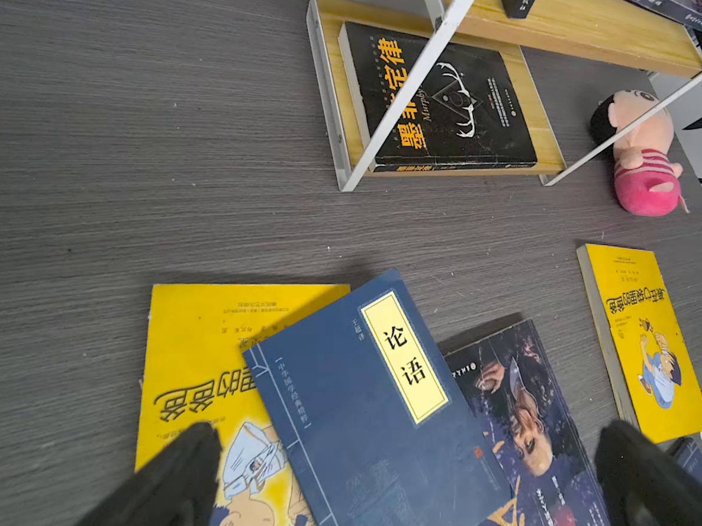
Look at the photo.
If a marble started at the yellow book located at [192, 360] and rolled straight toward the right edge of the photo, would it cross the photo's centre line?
yes
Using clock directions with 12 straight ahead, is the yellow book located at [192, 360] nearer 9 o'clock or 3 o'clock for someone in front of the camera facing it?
3 o'clock
